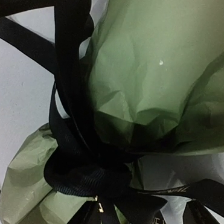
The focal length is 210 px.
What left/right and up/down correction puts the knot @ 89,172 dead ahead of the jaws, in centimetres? 3 cm to the left, 1 cm up
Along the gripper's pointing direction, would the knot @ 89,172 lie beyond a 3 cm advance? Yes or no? No
